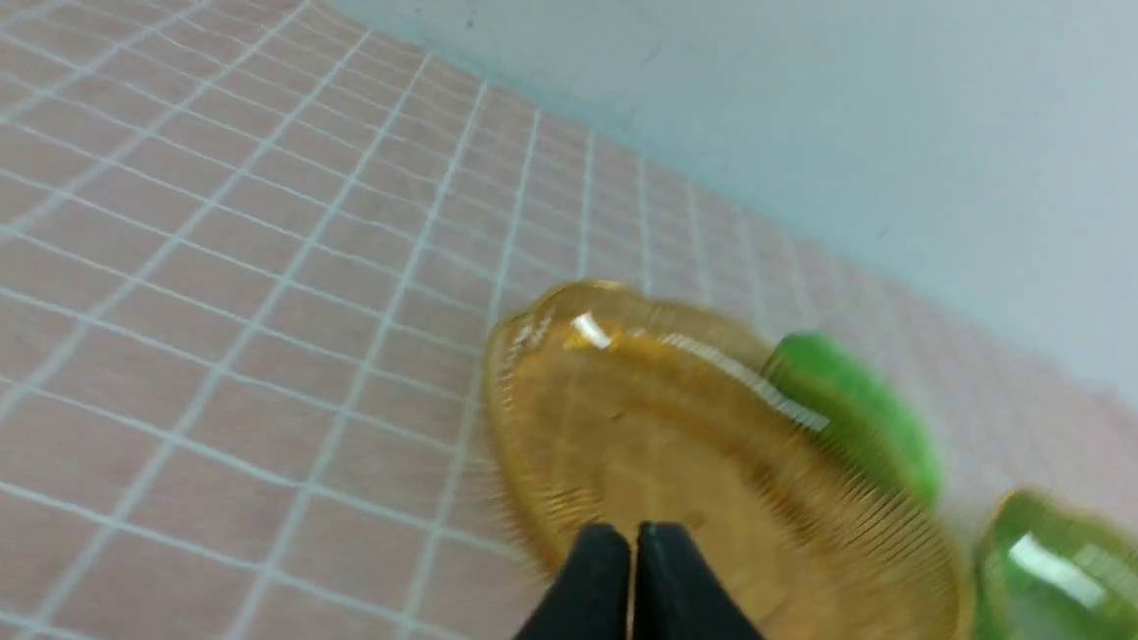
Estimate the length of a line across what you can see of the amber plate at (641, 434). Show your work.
True size ≈ 23.7 cm
Opposite edges: (487, 372), (971, 603)
Size in the image = √((971 − 487)² + (603 − 372)²) = 536 px
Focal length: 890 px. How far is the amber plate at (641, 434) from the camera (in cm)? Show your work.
Distance = focal length × true size ÷ size in the image = 890 × 23.7 ÷ 536 = 39.4 cm
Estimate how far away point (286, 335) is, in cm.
37.0
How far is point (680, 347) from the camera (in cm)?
45.2
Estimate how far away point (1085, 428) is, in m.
0.75
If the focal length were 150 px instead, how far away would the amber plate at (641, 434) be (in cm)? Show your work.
Distance = focal length × true size ÷ size in the image = 150 × 23.7 ÷ 536 = 6.6 cm
